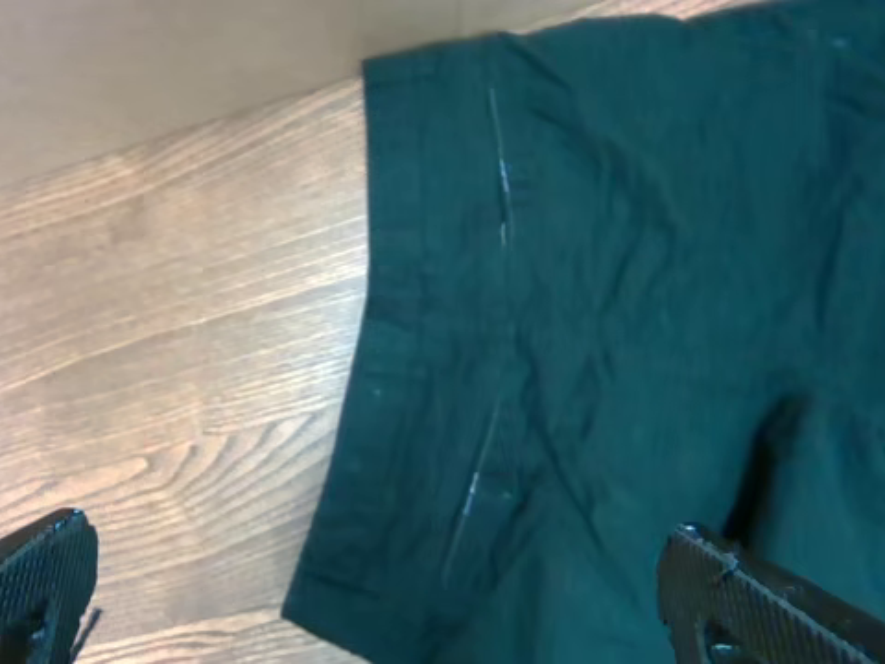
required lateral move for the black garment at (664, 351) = right
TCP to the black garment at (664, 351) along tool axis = 11.4 in
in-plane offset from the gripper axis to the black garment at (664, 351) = right 7.6 in, down 4.6 in
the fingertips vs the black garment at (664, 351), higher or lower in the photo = lower
